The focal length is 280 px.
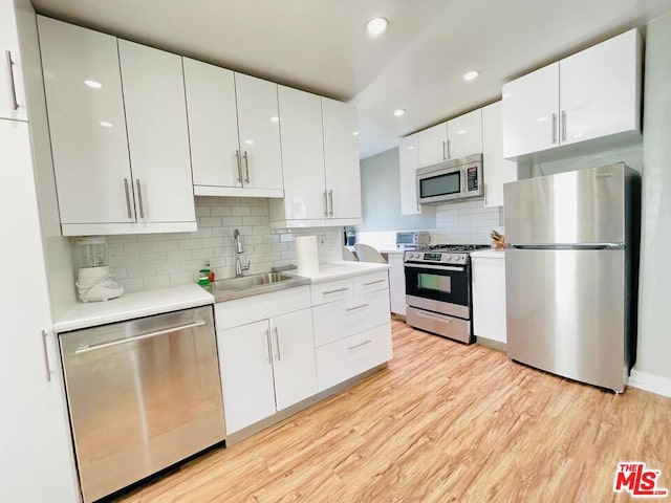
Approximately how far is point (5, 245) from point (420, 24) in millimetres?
2317

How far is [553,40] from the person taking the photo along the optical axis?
1951 mm

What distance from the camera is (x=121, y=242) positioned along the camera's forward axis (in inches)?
72.9

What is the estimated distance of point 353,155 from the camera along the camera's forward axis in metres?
2.62

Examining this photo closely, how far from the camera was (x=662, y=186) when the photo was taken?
6.19 feet

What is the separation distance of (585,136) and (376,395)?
246cm

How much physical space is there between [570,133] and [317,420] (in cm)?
279

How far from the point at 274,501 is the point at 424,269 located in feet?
8.10

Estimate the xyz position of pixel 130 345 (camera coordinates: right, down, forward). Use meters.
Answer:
(-0.99, 0.45, 1.37)

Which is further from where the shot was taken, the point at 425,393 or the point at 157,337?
the point at 425,393

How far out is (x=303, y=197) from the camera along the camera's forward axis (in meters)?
2.31

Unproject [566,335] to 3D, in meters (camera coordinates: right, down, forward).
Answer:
(1.76, 0.64, 2.15)

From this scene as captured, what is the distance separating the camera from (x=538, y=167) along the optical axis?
284 cm

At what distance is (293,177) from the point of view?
7.38 ft

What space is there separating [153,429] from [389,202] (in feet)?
13.4

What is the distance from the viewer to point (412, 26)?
1707 millimetres

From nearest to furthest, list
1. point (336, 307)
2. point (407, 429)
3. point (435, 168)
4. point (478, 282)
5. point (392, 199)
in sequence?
point (407, 429), point (336, 307), point (478, 282), point (435, 168), point (392, 199)

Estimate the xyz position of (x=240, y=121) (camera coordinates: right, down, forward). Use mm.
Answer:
(-670, -921, 1994)

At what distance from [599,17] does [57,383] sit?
350cm

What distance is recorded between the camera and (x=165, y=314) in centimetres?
145

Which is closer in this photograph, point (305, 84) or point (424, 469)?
point (424, 469)

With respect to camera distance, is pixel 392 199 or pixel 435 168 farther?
pixel 392 199

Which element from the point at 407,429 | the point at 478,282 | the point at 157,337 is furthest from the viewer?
the point at 478,282
